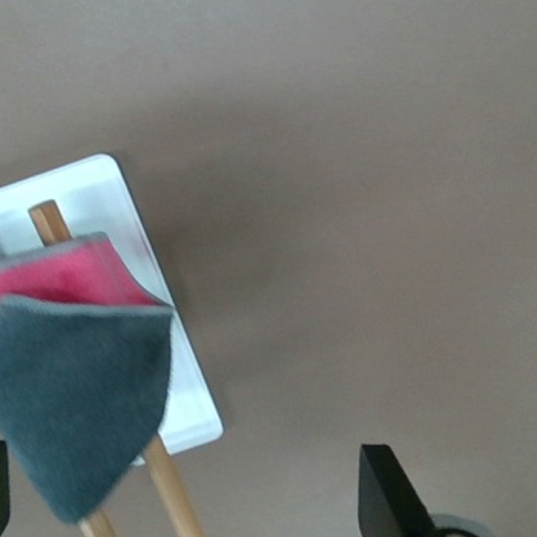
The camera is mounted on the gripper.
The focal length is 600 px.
**Are my fingertips within 170 mm of the white tray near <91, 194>?**
No

**is the fabric near <57, 342> on the gripper's right side**
No

**How far does the TCP still need to travel forward to reach the level of the fabric near <57, 342>?**
I'd say 127 mm.

